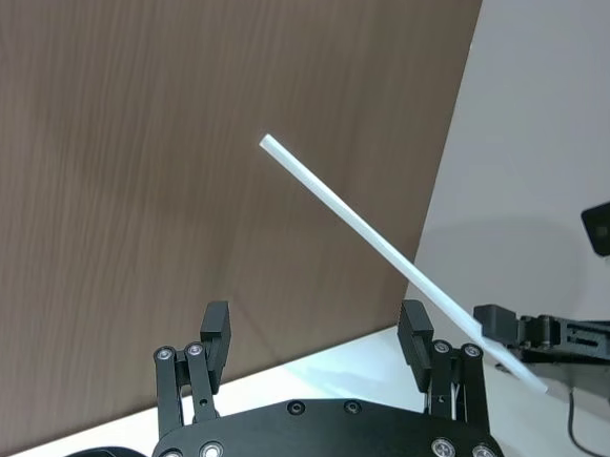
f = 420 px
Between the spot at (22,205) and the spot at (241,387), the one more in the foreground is the spot at (22,205).
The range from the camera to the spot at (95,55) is 290 mm.
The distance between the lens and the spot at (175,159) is 359 mm.
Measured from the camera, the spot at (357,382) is 552 mm away.
